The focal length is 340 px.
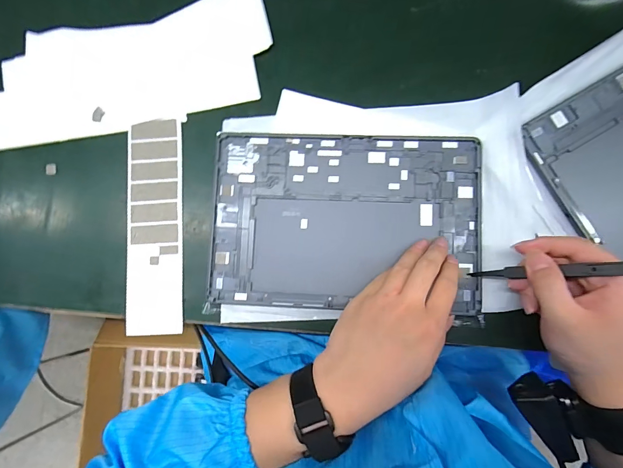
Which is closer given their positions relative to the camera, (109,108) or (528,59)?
(528,59)

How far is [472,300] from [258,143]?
0.833ft

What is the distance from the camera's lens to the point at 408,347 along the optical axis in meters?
0.250

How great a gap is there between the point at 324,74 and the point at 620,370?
1.172 feet

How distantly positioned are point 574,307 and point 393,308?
128 mm

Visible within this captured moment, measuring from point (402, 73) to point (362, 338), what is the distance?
26.9 cm

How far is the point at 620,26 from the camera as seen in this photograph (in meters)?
0.303

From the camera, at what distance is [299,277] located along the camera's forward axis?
326 millimetres

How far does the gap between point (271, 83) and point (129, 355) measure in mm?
848

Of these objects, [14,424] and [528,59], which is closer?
[528,59]

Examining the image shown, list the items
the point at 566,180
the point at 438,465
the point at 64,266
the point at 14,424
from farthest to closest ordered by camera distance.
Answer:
the point at 14,424 > the point at 64,266 > the point at 566,180 > the point at 438,465

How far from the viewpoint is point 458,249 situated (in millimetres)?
318

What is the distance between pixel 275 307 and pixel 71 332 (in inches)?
43.26

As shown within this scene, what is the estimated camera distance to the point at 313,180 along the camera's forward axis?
0.333 m

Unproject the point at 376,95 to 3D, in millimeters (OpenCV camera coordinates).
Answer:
(68, -143, 347)

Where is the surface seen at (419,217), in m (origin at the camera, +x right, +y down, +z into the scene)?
(0.104, -0.016, 0.324)

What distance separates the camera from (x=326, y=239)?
32.8 cm

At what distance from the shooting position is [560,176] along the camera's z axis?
0.985 ft

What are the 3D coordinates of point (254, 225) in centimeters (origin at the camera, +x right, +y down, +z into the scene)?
(-5.6, -0.9, 33.1)

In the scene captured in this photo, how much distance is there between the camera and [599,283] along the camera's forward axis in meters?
0.242

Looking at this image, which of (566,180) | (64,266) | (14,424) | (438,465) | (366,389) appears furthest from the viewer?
(14,424)

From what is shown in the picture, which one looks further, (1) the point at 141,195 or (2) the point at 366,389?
(1) the point at 141,195

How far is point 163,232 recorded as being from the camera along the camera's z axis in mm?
340
